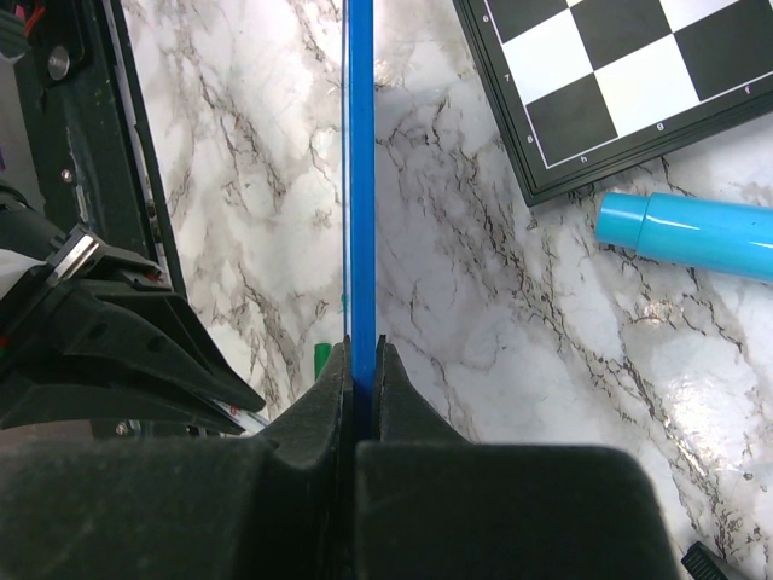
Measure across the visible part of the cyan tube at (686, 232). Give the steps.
True size ≈ 3.0 cm
Edges: (682, 263), (692, 198)
Size in pixels = √((692 − 682)² + (263 − 198)²) = 66 px
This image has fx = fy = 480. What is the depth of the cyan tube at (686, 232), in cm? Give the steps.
Distance from the camera = focal length × true size / size in pixels = 480 × 3.0 / 66 = 21.8 cm
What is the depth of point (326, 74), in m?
0.321
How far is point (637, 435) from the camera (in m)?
0.252
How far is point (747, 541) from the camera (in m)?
0.234
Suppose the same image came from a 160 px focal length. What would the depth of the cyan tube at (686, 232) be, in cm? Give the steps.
Distance from the camera = focal length × true size / size in pixels = 160 × 3.0 / 66 = 7.3 cm
